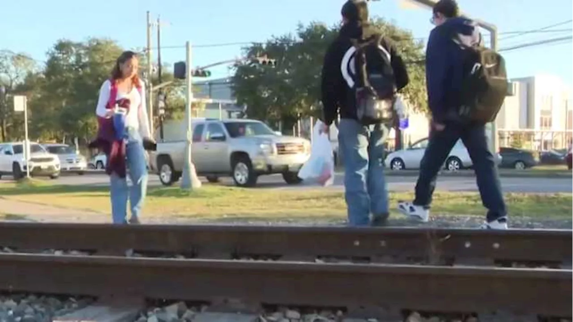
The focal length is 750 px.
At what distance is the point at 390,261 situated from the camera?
5.57m

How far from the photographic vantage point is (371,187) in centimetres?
655

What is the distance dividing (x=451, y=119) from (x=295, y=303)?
2256 millimetres

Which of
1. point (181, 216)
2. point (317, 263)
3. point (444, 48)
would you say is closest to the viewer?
point (317, 263)

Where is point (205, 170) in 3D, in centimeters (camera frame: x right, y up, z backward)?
(-222, -26, -2061)

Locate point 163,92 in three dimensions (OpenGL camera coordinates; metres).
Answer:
(-10.24, 5.67, -62.56)

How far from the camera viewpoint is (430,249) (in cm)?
550

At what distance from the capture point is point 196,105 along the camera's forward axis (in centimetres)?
6925

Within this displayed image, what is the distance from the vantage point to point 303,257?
5.85m

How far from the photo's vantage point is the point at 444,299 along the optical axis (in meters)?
4.05

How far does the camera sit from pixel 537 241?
17.7 ft

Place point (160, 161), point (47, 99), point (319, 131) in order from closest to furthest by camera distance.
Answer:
point (319, 131), point (160, 161), point (47, 99)

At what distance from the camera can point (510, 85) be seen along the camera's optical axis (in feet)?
40.6

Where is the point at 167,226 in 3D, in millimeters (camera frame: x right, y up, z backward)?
(-998, -555, -6332)

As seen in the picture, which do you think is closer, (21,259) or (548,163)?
(21,259)

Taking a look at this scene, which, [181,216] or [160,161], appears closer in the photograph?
[181,216]

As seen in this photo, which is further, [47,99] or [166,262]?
[47,99]

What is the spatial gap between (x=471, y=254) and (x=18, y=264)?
316cm

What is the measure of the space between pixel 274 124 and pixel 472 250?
1917 inches

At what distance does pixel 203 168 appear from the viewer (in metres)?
20.6

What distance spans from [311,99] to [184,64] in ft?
103

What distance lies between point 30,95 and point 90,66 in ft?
28.1

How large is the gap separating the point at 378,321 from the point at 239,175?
15.5m
